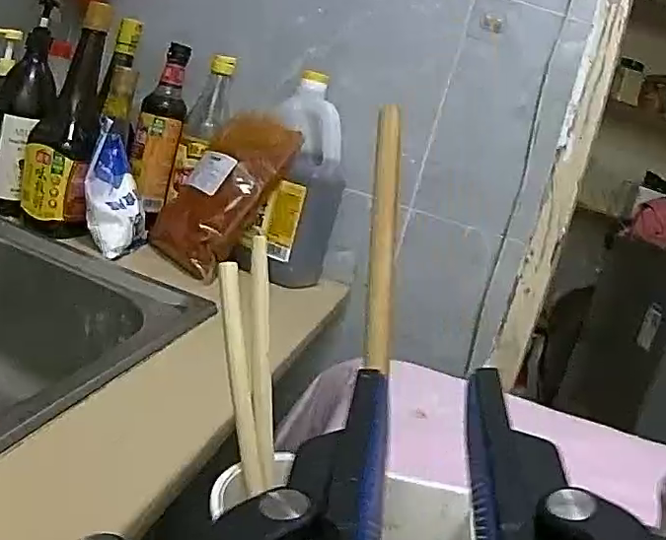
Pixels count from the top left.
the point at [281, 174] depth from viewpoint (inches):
27
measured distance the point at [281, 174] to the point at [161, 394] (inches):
14
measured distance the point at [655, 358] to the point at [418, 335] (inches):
24
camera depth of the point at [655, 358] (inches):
43
